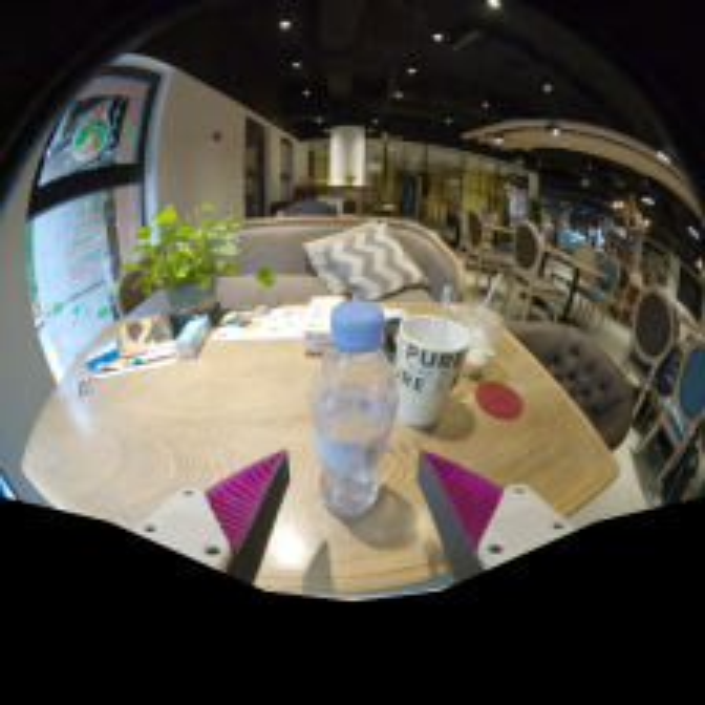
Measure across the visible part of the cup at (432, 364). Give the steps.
Physical span ≈ 15.1 cm
Endpoints: (432, 316), (432, 426)
Span in the image = 426 - 316 = 110 px
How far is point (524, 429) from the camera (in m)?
0.353
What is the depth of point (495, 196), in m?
5.348
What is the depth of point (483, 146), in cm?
434.5
